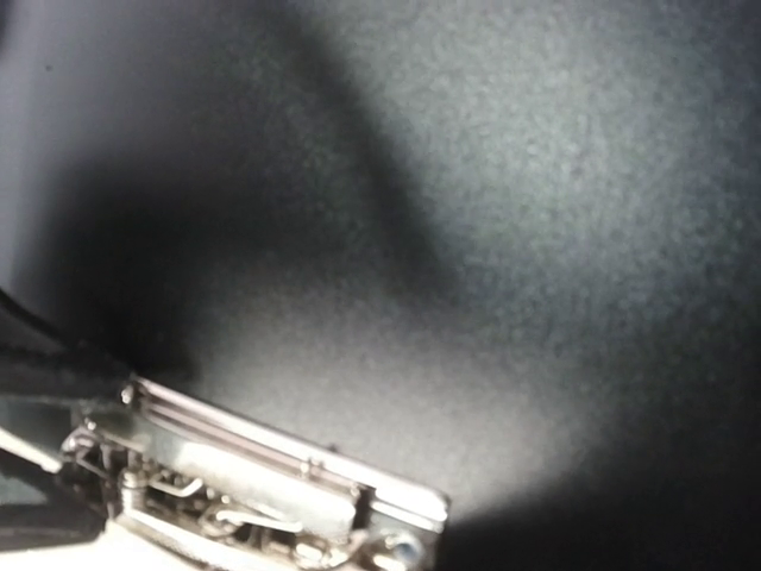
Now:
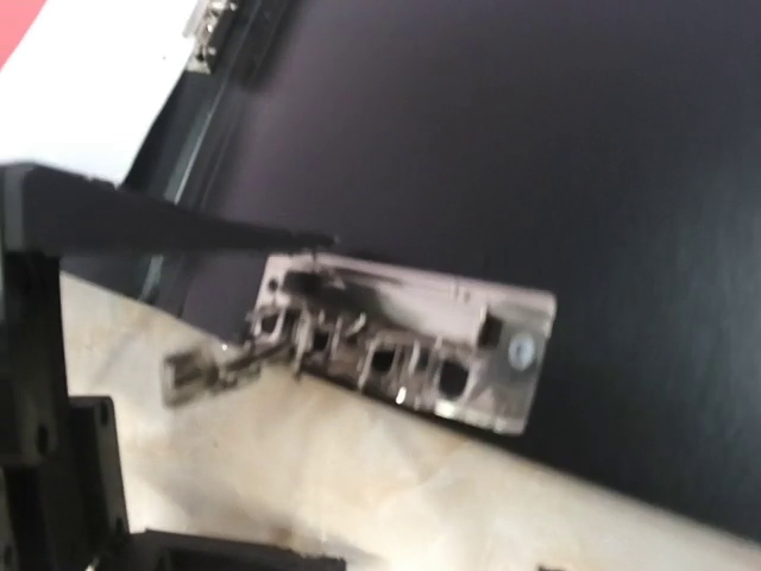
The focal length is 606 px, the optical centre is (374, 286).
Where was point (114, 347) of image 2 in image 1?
out of view
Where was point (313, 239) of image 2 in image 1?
moved
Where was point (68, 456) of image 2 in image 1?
out of view
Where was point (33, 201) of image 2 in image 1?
out of view
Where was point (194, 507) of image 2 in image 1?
out of view
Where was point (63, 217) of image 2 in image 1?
out of view
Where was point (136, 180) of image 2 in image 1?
out of view
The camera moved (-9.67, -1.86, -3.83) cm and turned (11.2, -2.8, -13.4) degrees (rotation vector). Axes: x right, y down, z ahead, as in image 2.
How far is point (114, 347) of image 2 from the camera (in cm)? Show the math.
Match in image 1: out of view, so can't triangulate
Depth by eye ≈ 25.7 cm
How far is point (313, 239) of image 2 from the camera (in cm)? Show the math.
Match in image 1: it moved, so can't triangulate
Depth by eye ≈ 15.5 cm
